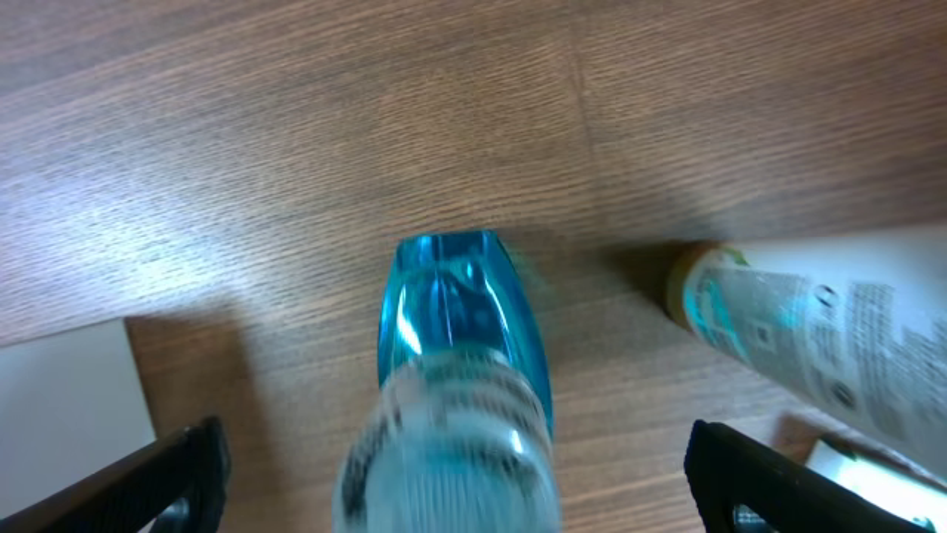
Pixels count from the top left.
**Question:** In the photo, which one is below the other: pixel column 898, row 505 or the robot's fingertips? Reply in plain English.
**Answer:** In the photo, pixel column 898, row 505 is below the robot's fingertips.

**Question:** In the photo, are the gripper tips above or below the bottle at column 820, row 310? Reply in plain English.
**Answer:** The gripper tips appear below the bottle at column 820, row 310 in the photo.

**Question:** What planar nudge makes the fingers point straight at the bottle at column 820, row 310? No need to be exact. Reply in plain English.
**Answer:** That's 9 centimetres to the right and 1 centimetre up.

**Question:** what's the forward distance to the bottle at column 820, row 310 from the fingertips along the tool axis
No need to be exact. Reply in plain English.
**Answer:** About 4 centimetres.

